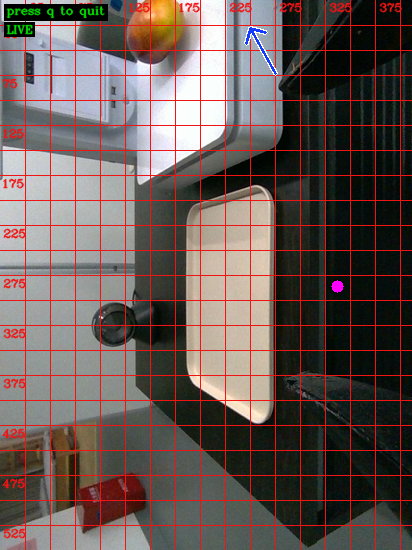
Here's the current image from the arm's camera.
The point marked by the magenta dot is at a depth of thirty-eight centimetres.
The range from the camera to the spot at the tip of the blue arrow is thirty-six centimetres.
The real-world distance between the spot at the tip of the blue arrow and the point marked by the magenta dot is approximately twenty-nine centimetres.
